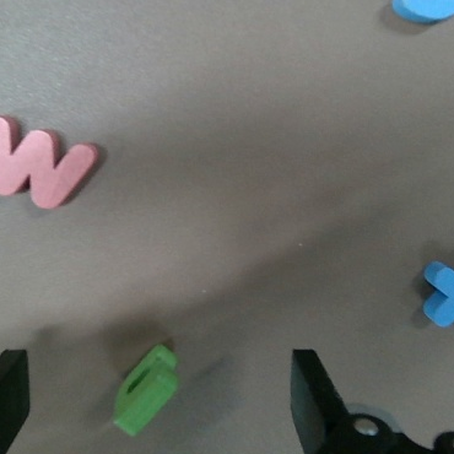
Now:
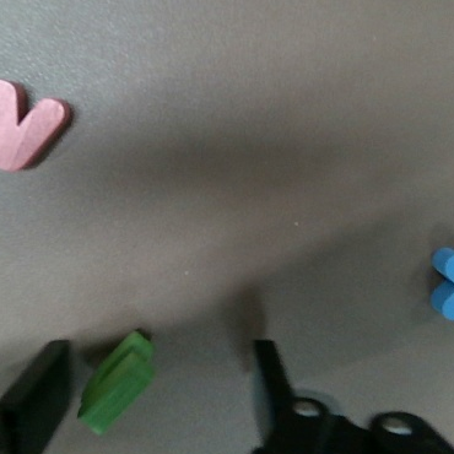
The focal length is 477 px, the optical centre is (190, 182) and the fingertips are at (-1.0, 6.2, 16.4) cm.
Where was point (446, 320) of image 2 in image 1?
[437, 327]
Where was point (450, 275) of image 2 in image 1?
[440, 286]
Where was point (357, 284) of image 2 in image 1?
[357, 295]
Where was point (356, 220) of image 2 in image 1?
[354, 238]
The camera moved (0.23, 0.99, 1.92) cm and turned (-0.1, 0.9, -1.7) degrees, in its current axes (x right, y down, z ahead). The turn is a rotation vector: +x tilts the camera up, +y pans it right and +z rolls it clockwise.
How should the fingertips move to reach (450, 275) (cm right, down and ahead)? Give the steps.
Same point in image 1: (440, 286)
Lens distortion: small
Without the rotation = (440, 286) rotated by (0.1, -0.9, 1.7) degrees = (427, 291)
Shift in x = 427 - 450 = -23 px
Pixels from centre = 427 - 190 = 237 px
Depth = (focal length * move right - pixels from centre * move ahead) / shift = (477 * 0.23 - 237 * 1.92) / (-23) = (109.71 - 455.04) / (-23) = -345.33 / (-23) = 15.0 cm
Right of the camera = (x - centre x) * depth / focal length = (450 - 190) * 15.0 / 477 = 8.2 cm
Down from the camera = (y - centre y) * depth / focal length = (275 - 182) * 15.0 / 477 = 2.9 cm
Offset = (right, down, depth) - fingertips = (8.2, 2.9, 15.0) - (-1.0, 6.2, 16.4) = (9.2, -3.3, -1.4) cm
Between the fingers? no
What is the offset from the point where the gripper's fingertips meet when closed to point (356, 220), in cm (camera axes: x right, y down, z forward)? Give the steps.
Same point in image 1: (354, 238)
Lens distortion: small
Without the rotation = (354, 238) rotated by (0.1, -0.9, 1.7) degrees = (344, 242)
Shift in y = 242 - 220 = 22 px
Pixels from centre = 242 - 182 = 60 px
Depth = (focal length * move down - pixels from centre * move ahead) / shift = (477 * 0.99 - 60 * 1.92) / 22 = (472.23 - 115.2) / 22 = 357.03 / 22 = 16.2 cm
Right of the camera = (x - centre x) * depth / focal length = (356 - 190) * 16.2 / 477 = 5.6 cm
Down from the camera = (y - centre y) * depth / focal length = (220 - 182) * 16.2 / 477 = 1.3 cm
Offset = (right, down, depth) - fingertips = (5.6, 1.3, 16.2) - (-1.0, 6.2, 16.4) = (6.6, -4.9, -0.2) cm
Between the fingers? no
